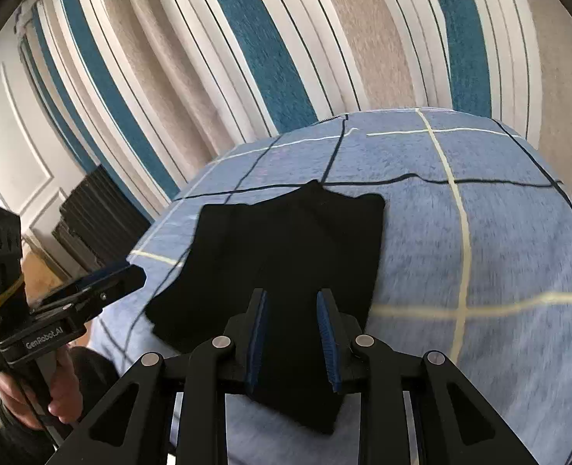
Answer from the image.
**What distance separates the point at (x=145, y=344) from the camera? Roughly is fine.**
0.22 m

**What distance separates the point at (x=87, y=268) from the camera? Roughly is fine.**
1.19 m

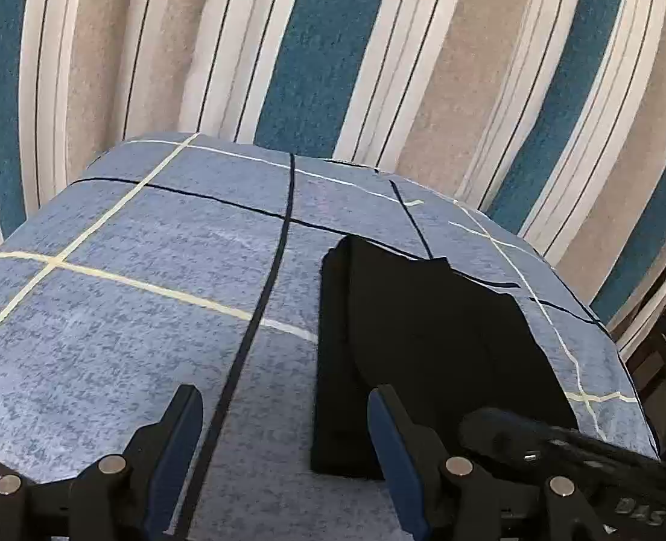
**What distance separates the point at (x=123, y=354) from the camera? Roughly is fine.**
0.19 m

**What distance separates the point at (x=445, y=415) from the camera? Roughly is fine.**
0.22 m

